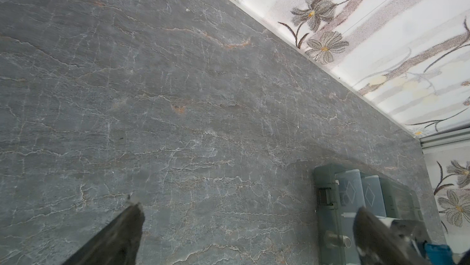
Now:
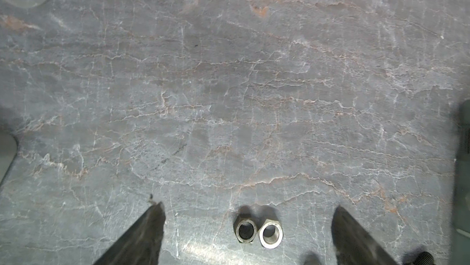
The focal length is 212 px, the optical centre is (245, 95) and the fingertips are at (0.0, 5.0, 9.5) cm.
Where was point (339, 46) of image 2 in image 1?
[237, 135]
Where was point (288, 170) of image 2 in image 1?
[202, 243]
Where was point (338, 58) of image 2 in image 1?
[237, 144]
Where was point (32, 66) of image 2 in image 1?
out of view
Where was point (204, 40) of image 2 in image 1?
[129, 134]
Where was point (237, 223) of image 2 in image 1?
out of view
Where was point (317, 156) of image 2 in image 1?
[225, 225]
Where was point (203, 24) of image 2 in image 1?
[129, 120]
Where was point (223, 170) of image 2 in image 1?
[141, 256]
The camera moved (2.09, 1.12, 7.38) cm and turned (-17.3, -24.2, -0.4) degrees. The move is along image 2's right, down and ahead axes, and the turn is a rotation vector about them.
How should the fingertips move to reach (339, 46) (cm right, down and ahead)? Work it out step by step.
In image 1: (237, 135)
Lens distortion: small, but non-square pixels can throw off triangulation
Estimated depth ≈ 24.4 cm
Right of the camera ≈ 10.9 cm
Down from the camera ≈ -5.2 cm
Offset = (right, down, depth) − fingertips = (10.9, -5.2, 24.4) − (0.0, 5.0, 9.5) = (10.9, -10.2, 14.9) cm
Between the fingers? no
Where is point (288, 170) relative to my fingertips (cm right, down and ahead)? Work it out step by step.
In image 1: (202, 243)
Lens distortion: small
With the camera's turn undone = (202, 243) rotated by (17.3, 24.2, 0.4) degrees = (293, 162)
Disparity in y = 162 − 170 = -8 px, too small to triangulate
Estimated depth ≈ 22.1 cm
Right of the camera ≈ 4.5 cm
Down from the camera ≈ 7.3 cm
Offset = (right, down, depth) − fingertips = (4.5, 7.3, 22.1) − (0.0, 5.0, 9.5) = (4.5, 2.3, 12.6) cm
Between the fingers? no
